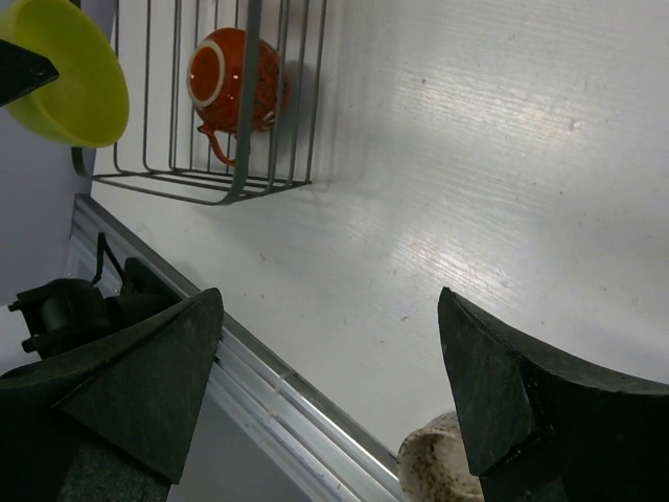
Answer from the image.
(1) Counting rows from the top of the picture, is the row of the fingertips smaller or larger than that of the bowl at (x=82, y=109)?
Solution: The row number is larger for the fingertips.
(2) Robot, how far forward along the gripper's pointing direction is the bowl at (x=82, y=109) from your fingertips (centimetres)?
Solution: Approximately 22.1 centimetres.
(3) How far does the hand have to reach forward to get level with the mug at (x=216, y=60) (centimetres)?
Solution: Approximately 22.7 centimetres.
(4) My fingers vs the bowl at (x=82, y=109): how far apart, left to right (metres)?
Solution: My estimate is 0.212 metres left.
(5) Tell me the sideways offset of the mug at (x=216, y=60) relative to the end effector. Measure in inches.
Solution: It's 3.6 inches left.
